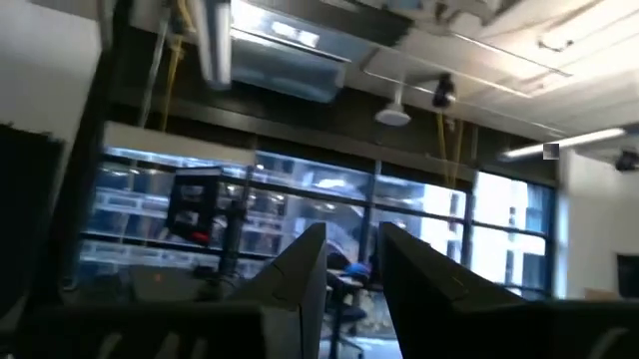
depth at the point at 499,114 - 433.7 centimeters
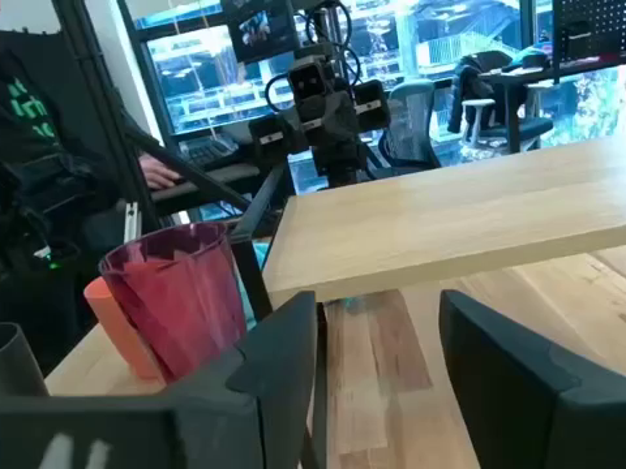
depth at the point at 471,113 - 352.8 centimeters
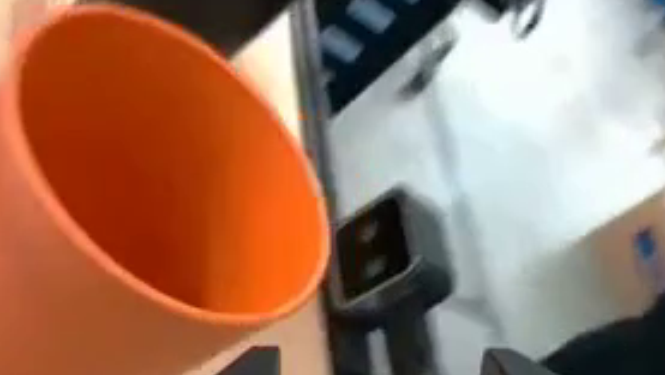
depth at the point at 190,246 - 20.9 centimeters
